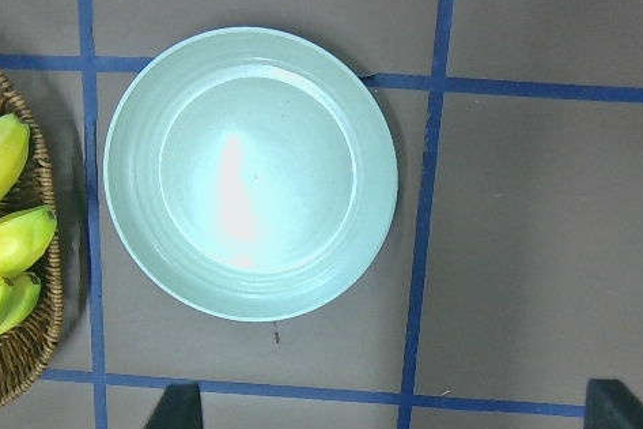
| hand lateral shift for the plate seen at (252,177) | Left 8.4 cm. |
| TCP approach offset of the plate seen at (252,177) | 29.3 cm. |
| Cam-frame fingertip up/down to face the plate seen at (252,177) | Up. |
